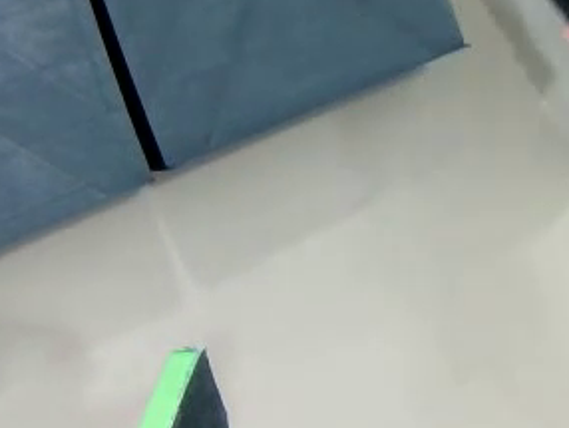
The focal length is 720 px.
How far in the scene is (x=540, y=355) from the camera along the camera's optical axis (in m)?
0.494

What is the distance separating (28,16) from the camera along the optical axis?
13.91 inches

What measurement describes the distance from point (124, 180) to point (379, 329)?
19.5cm

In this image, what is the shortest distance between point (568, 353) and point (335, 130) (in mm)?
238

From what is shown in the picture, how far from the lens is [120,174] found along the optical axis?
1.233ft

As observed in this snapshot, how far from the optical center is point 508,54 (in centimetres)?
53.5

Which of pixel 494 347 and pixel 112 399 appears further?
pixel 494 347

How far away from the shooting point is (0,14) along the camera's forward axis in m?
0.348

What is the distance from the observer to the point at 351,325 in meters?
0.462

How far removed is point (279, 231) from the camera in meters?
0.461

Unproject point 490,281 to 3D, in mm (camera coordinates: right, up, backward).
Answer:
(144, -49, -494)

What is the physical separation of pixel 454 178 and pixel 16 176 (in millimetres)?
297

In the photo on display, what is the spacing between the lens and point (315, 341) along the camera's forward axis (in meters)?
0.455

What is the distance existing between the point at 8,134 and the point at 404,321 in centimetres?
27.5

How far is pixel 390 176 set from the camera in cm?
48.9

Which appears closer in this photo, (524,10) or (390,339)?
(390,339)

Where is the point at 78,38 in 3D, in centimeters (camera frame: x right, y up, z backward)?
(-11.1, 8.9, -36.4)

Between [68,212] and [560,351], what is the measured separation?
35.5cm

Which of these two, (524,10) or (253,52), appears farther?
(524,10)

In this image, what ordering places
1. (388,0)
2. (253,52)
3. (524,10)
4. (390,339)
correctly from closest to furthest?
(253,52), (388,0), (390,339), (524,10)

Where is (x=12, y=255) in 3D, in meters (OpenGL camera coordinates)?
(-0.164, -0.027, -0.414)

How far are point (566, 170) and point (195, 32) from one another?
0.310 metres

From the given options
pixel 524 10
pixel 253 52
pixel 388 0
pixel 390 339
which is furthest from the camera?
pixel 524 10
